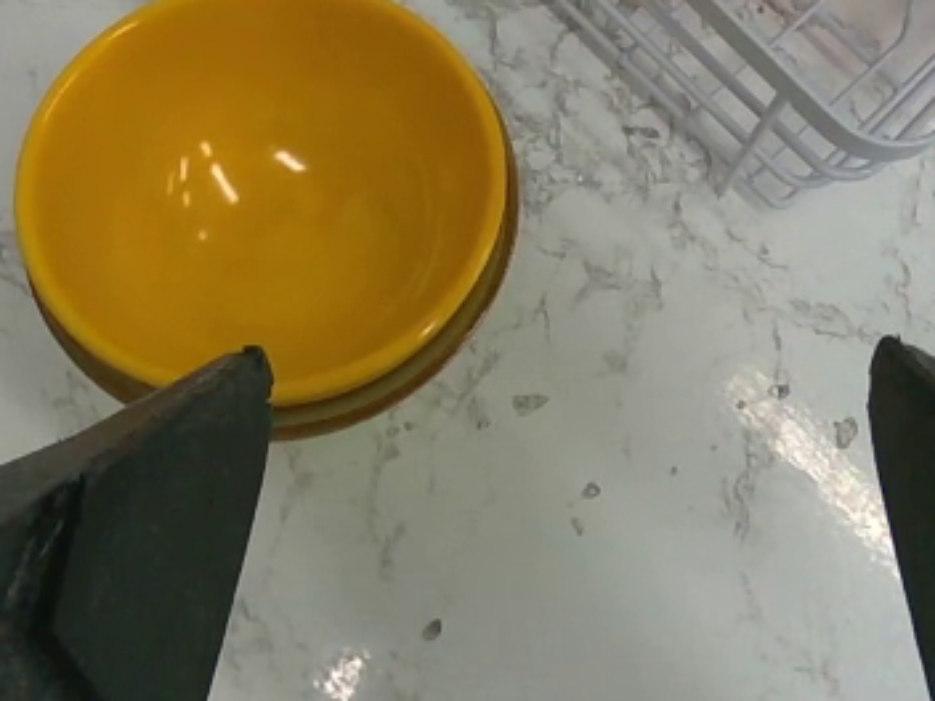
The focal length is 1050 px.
### Which half of the photo, left or right, would you crop off to keep the part of the dish rack near (814, 27)?
Left.

### Moving the dish rack near (814, 27) away from the photo's centre by pulling: which side is the puller on, left or right?
Right.

